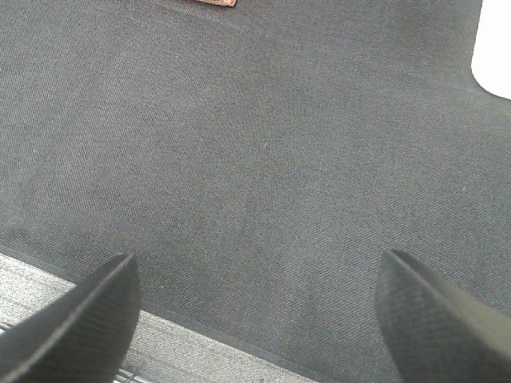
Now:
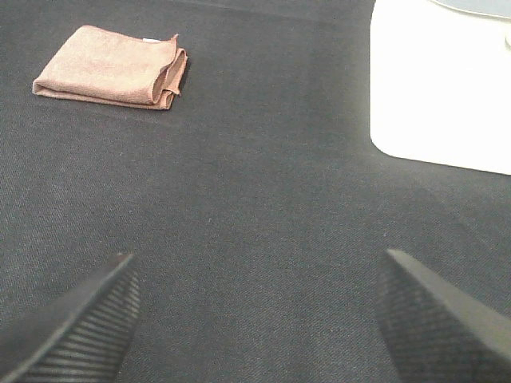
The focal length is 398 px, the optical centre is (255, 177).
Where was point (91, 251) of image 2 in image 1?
[141, 162]
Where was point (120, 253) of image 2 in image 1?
[169, 168]
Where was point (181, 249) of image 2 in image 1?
[232, 173]
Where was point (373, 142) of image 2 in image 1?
[473, 74]
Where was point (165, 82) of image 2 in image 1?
out of view
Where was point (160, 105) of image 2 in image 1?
[224, 1]
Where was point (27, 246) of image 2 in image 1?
[78, 147]
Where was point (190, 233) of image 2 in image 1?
[243, 156]
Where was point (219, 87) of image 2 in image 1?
out of view
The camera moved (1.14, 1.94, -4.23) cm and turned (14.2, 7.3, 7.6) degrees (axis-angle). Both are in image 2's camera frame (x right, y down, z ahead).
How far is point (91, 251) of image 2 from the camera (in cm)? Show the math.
Match in image 1: (141, 162)
Lens distortion: small
Without the rotation = (141, 162) rotated by (-14.2, -7.3, -7.6) degrees = (85, 284)
Shift in y = 284 - 251 = 33 px
Pixels from centre = 284 - 177 = 107 px
Depth = (focal length * move down - pixels from centre * move ahead) / shift = (398 * 1.94 - 107 * (-4.23)) / 33 = (772.12 - (-452.61)) / 33 = 1224.73 / 33 = 37.1 cm
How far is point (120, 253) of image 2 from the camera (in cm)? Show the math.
Match in image 1: (169, 168)
Lens distortion: small
Without the rotation = (169, 168) rotated by (-14.2, -7.3, -7.6) degrees = (117, 286)
Shift in y = 286 - 253 = 33 px
Pixels from centre = 286 - 177 = 109 px
Depth = (focal length * move down - pixels from centre * move ahead) / shift = (398 * 1.94 - 109 * (-4.23)) / 33 = (772.12 - (-461.07)) / 33 = 1233.19 / 33 = 37.4 cm
